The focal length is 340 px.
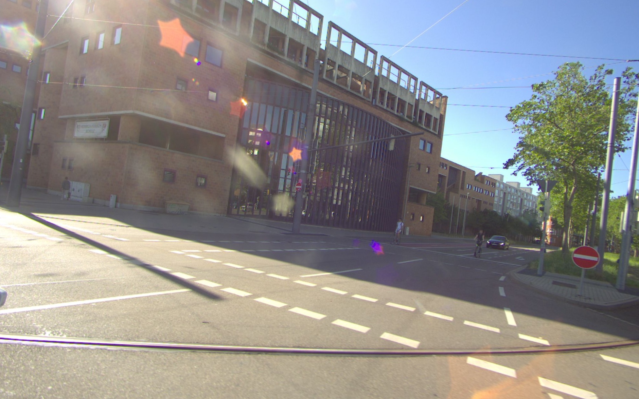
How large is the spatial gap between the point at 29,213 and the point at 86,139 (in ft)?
45.2

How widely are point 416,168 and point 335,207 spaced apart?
18287 mm

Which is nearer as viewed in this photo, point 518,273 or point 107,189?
point 518,273

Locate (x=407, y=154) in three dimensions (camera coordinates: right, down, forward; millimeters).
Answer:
(11568, -5707, 44117)

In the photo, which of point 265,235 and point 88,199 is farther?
point 88,199

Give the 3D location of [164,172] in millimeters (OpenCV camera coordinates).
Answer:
(-11296, -1907, 24562)

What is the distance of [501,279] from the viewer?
38.0 feet

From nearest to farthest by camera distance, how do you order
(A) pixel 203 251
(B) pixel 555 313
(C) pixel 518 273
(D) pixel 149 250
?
1. (B) pixel 555 313
2. (D) pixel 149 250
3. (A) pixel 203 251
4. (C) pixel 518 273

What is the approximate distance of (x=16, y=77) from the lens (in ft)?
123

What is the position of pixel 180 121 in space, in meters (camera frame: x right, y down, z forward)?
(-10.32, -5.59, 25.10)

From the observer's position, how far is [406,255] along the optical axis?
1625cm

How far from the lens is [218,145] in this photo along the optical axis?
2825 centimetres

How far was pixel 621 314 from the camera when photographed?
26.0 feet

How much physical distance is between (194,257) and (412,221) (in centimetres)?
3965

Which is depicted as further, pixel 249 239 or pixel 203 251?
pixel 249 239

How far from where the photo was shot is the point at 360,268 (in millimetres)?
10444

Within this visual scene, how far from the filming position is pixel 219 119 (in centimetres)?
2704

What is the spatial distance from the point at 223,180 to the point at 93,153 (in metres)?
9.61

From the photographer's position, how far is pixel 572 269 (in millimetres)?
16494

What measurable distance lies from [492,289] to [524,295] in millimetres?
805

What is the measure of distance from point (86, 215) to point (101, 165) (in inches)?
350

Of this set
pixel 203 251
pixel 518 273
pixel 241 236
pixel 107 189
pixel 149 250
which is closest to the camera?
pixel 149 250

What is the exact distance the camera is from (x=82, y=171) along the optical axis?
26.3 m
